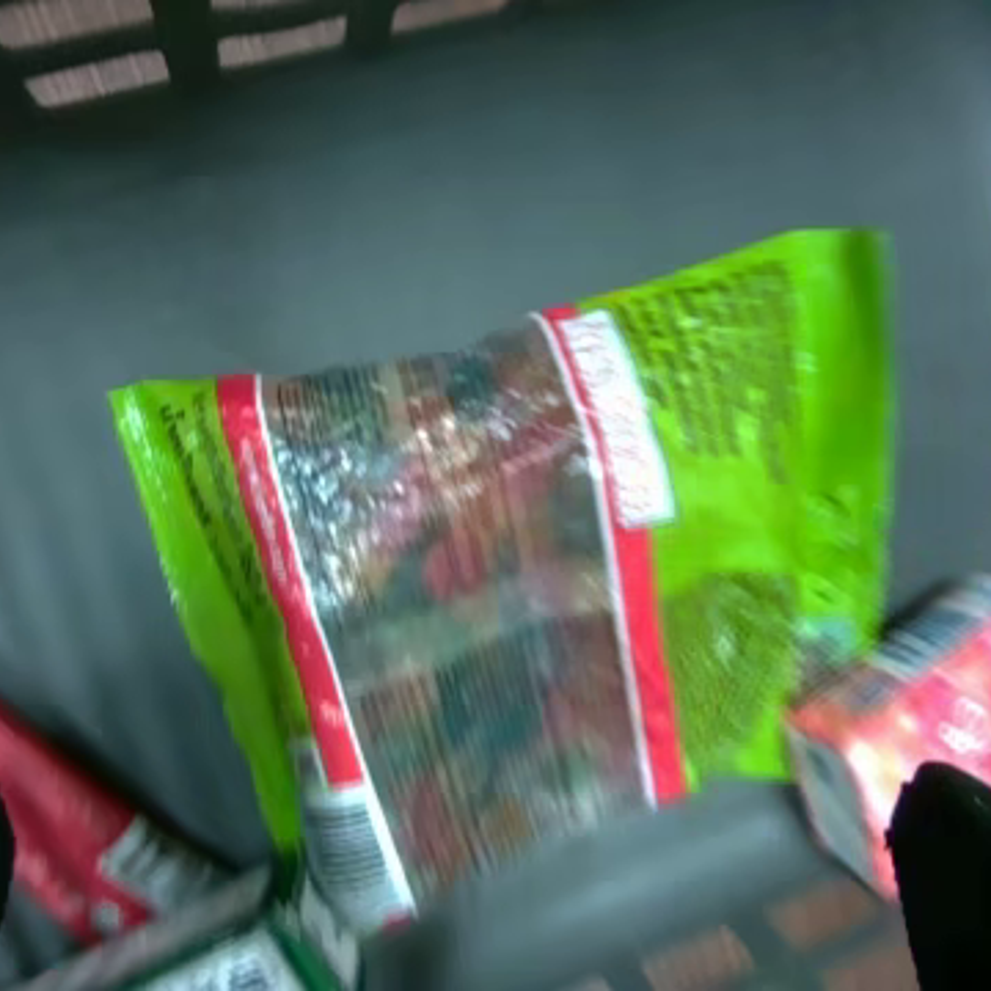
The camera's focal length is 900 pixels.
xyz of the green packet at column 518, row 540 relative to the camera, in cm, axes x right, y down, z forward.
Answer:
(1.3, 0.9, 19.5)
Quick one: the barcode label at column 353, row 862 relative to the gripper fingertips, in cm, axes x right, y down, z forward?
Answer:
(-2.2, 4.8, 10.4)
